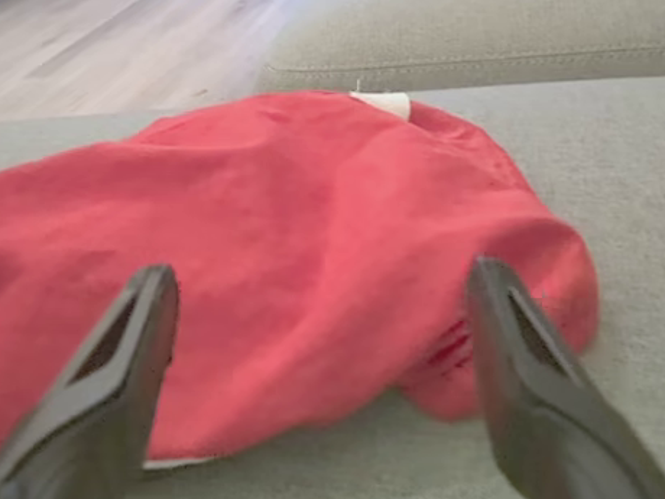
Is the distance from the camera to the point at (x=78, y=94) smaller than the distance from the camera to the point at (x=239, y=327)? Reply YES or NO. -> NO.
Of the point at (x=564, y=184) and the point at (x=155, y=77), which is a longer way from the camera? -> The point at (x=155, y=77).
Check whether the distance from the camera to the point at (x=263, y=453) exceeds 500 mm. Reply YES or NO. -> NO.
